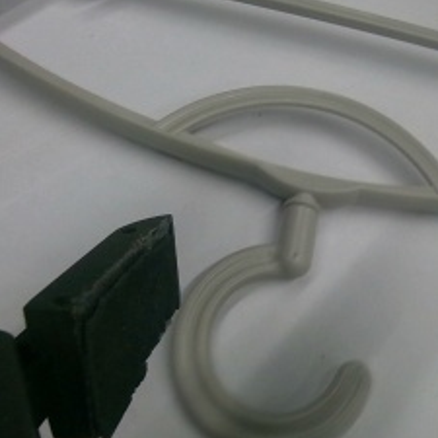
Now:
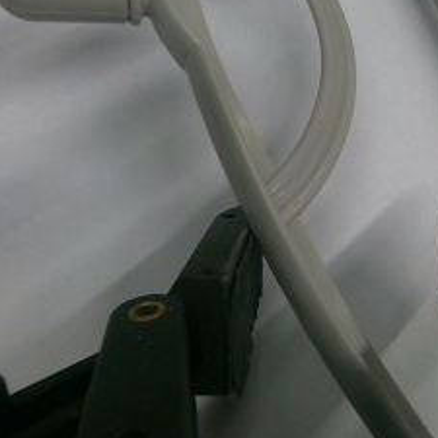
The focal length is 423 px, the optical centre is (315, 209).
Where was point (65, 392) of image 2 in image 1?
on the gripper
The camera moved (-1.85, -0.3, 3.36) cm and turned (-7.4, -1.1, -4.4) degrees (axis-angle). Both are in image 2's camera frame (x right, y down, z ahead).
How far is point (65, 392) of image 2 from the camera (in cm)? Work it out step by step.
In image 1: it moves with the camera, so can't triangulate
Estimated depth ≈ 5.8 cm
